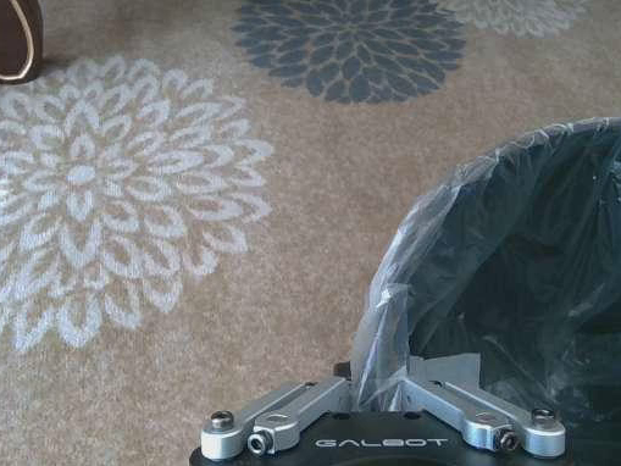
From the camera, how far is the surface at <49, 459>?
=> 40.7 centimeters
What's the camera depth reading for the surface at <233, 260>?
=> 53.1 centimeters
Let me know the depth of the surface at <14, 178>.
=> 58.4 centimeters
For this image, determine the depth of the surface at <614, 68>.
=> 77.3 centimeters
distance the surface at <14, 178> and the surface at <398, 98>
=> 50.5 centimeters
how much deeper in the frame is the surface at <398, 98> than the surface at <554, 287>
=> 48.3 centimeters
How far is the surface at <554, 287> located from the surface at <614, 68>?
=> 73.7 centimeters
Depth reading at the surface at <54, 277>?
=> 50.9 centimeters
